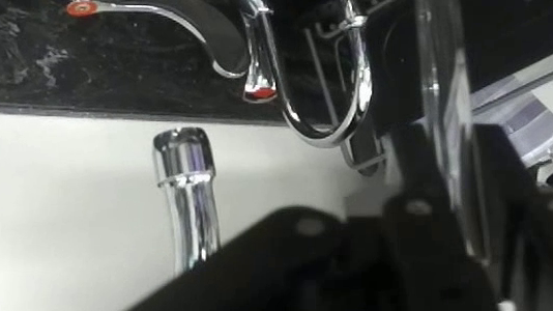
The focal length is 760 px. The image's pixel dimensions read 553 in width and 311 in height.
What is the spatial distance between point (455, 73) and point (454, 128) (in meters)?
0.013

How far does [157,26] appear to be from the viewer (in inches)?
21.76

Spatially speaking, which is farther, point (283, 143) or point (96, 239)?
point (283, 143)

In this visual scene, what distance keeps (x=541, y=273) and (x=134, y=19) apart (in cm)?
45.7

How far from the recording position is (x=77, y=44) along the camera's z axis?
19.79 inches

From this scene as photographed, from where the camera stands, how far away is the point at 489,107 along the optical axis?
18.96 inches

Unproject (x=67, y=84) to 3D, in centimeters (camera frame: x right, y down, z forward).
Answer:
(-13.2, -4.6, 48.8)

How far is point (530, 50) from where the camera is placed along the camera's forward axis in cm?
45.5

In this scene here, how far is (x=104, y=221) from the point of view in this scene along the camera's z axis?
1.660 ft

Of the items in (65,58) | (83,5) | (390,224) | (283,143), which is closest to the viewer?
(390,224)

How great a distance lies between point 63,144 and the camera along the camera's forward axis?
498 millimetres

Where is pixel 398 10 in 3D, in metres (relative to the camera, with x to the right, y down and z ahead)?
(0.086, -0.102, 0.523)

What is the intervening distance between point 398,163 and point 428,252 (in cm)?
4.5

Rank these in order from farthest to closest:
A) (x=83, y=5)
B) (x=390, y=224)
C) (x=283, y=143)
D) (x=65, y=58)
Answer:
(x=283, y=143) > (x=65, y=58) > (x=83, y=5) > (x=390, y=224)

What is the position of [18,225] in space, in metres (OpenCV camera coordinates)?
(-0.152, 0.040, 0.464)

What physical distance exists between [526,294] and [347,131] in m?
0.327

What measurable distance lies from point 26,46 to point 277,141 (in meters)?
0.234

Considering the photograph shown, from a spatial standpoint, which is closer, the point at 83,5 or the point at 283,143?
the point at 83,5

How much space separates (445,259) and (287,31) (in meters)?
0.464

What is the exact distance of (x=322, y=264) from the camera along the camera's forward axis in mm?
116

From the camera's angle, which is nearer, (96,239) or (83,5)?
(83,5)

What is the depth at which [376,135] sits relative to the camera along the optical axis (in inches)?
21.12

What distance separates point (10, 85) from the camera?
0.462 m
